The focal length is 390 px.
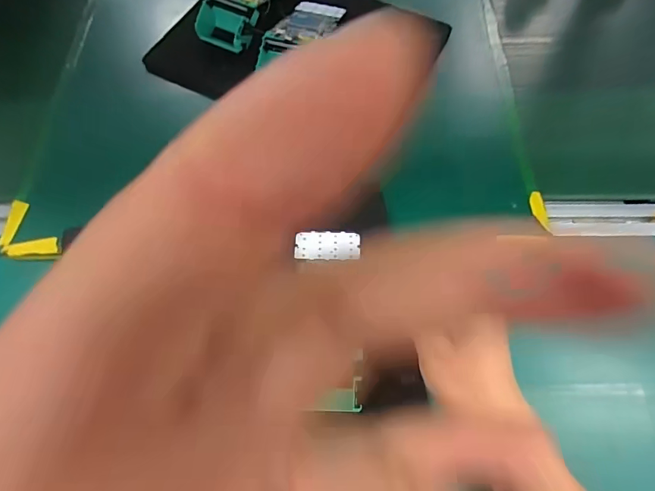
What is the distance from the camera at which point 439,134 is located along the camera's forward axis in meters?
0.46

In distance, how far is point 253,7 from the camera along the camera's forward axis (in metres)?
0.49

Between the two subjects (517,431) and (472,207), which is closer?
(517,431)

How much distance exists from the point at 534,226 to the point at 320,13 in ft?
1.30

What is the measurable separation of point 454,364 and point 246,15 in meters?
0.48

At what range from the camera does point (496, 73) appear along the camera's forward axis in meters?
0.51

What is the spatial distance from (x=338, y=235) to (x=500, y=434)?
0.745ft

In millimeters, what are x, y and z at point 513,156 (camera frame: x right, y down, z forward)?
(221, -106, 461)

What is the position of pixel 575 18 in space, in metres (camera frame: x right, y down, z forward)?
(0.420, -0.384, 0.658)

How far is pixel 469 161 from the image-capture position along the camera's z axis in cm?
45.2

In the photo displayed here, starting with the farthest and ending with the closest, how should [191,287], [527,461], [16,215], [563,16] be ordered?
[563,16], [16,215], [527,461], [191,287]

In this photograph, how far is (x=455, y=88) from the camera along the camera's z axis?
1.608ft

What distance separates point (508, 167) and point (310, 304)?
34.5 cm

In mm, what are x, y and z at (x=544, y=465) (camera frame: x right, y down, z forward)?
(136, 138, 244)

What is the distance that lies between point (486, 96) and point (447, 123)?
7.1 cm

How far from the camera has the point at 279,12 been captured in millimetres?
540

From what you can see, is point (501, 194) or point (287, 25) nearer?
point (501, 194)

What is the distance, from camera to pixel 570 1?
0.64 metres

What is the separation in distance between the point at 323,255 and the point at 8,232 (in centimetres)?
35.6

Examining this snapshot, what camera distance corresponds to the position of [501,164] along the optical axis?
0.45m

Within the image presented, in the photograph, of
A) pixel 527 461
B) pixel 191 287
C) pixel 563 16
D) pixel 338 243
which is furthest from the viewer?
pixel 563 16

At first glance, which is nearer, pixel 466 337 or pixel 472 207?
pixel 466 337

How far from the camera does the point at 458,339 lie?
25.5 centimetres
